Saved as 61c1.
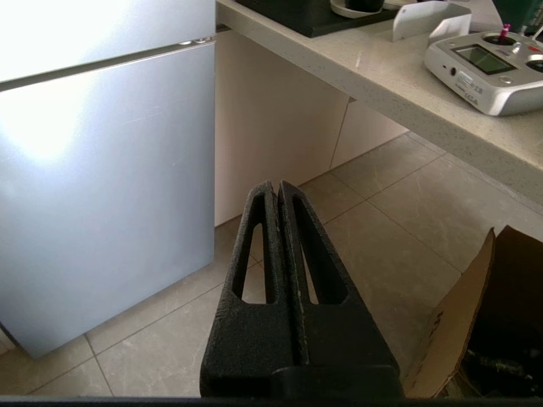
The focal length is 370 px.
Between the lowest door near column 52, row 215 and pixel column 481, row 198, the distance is 165.9 centimeters.
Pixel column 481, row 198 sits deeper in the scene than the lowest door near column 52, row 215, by 92.6 centimeters.
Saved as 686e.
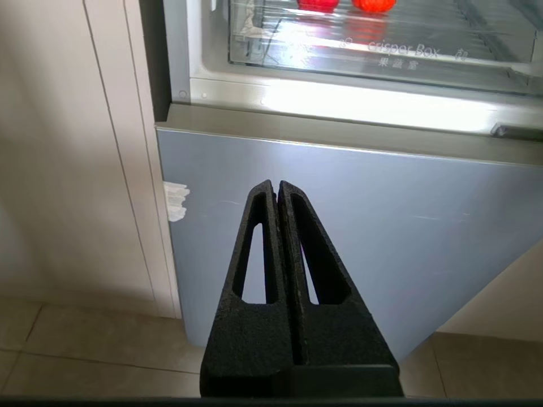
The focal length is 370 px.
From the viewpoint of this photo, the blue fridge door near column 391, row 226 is 60.7 centimeters away.
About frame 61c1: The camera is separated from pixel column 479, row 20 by 70.9 centimeters.
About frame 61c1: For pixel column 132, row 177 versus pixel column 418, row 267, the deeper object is pixel column 418, row 267.
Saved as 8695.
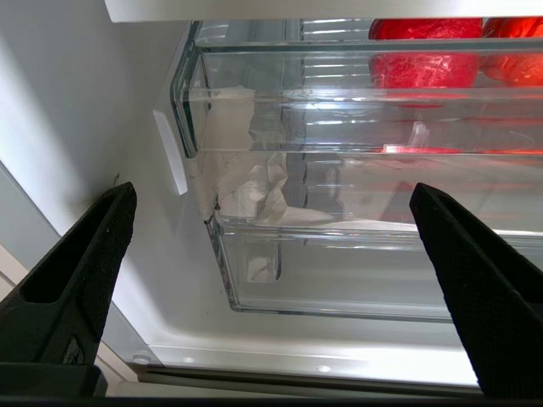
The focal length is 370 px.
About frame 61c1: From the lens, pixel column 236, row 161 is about 115.0 centimeters away.
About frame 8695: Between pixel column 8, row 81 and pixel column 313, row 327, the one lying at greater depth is pixel column 313, row 327.
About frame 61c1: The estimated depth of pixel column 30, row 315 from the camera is 86.1 centimeters.
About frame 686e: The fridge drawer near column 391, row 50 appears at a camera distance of 52.0 centimeters.
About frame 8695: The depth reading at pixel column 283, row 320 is 21.6 centimeters.
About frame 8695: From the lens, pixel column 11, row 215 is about 10.9 centimeters away.
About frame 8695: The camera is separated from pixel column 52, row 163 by 10.9 centimeters.
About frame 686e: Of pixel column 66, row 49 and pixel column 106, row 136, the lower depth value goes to pixel column 66, row 49.
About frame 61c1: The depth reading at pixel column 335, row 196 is 157.5 centimeters.
